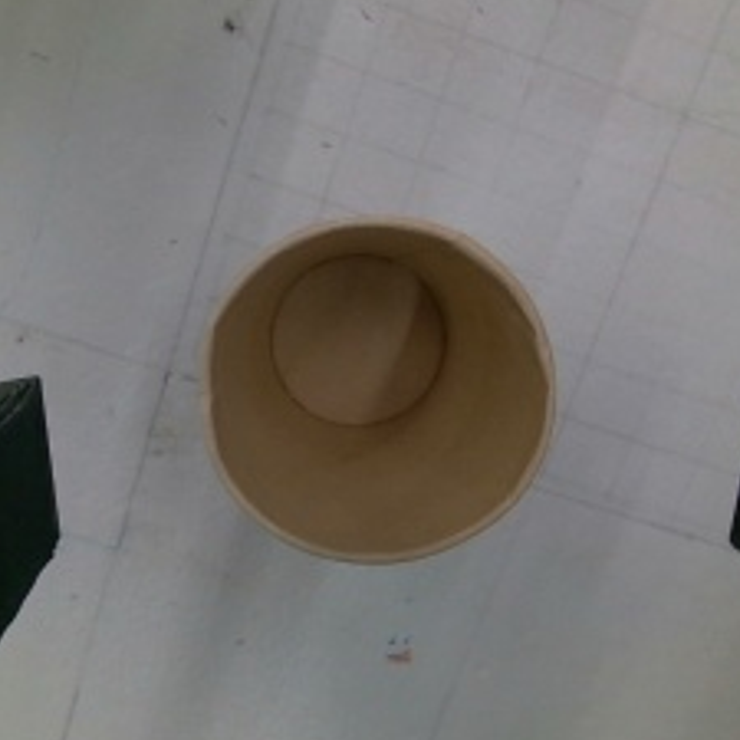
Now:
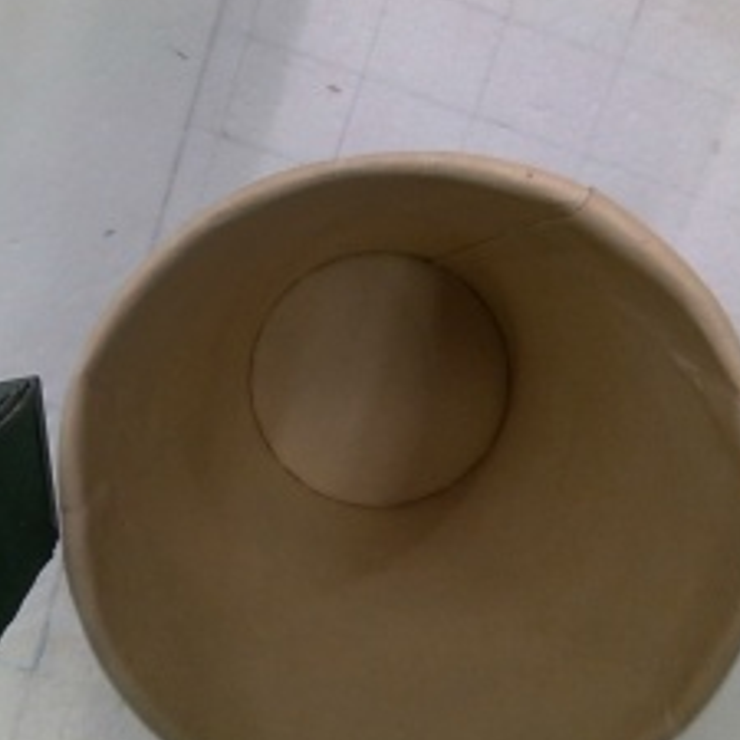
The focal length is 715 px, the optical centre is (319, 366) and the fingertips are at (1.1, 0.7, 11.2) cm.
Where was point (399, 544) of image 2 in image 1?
[370, 445]
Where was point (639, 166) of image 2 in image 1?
[529, 196]
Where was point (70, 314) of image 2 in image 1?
[146, 297]
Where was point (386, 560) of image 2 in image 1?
[361, 453]
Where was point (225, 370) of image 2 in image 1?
[260, 332]
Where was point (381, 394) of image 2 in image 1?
[359, 350]
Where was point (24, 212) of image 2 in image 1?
[115, 228]
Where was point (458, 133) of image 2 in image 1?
[410, 174]
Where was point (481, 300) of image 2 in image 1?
[426, 287]
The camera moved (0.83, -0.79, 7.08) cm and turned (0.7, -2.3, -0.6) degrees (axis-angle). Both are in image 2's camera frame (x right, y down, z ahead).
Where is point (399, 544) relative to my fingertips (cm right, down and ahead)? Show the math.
In image 1: (370, 445)
Lens distortion: small
Corrected for the turn = (370, 445) rotated by (-0.7, 2.3, 0.6) degrees = (398, 455)
Shift in y = 455 - 544 = -89 px
Pixels from centre = 455 - 366 = 89 px
Depth = (focal length * move down - pixels from centre * move ahead) / shift = (715 * (-0.79) - 89 * 7.08) / (-89) = (-564.85 - 630.12) / (-89) = -1194.97 / (-89) = 13.4 cm
Right of the camera = (x - centre x) * depth / focal length = (399 - 319) * 13.4 / 715 = 1.5 cm
Down from the camera = (y - centre y) * depth / focal length = (544 - 366) * 13.4 / 715 = 3.3 cm
From the fingertips = (right, down, depth) - fingertips = (1.5, 3.3, 13.4) - (1.1, 0.7, 11.2) = (0.4, 2.6, 2.2) cm
Between the fingers? no
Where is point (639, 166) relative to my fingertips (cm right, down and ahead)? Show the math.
In image 1: (529, 196)
Lens distortion: small
Corrected for the turn = (529, 196) rotated by (-0.7, 2.3, 0.6) degrees = (562, 205)
Shift in x = 562 - 639 = -77 px
Pixels from centre = 562 - 319 = 243 px
Depth = (focal length * move right - pixels from centre * move ahead) / shift = (715 * 0.83 - 243 * 7.08) / (-77) = (593.45 - 1720.44) / (-77) = -1126.99 / (-77) = 14.6 cm
Right of the camera = (x - centre x) * depth / focal length = (639 - 319) * 14.6 / 715 = 6.5 cm
Down from the camera = (y - centre y) * depth / focal length = (166 - 366) * 14.6 / 715 = -4.1 cm
From the fingertips = (right, down, depth) - fingertips = (6.5, -4.1, 14.6) - (1.1, 0.7, 11.2) = (5.4, -4.8, 3.4) cm
Between the fingers? no
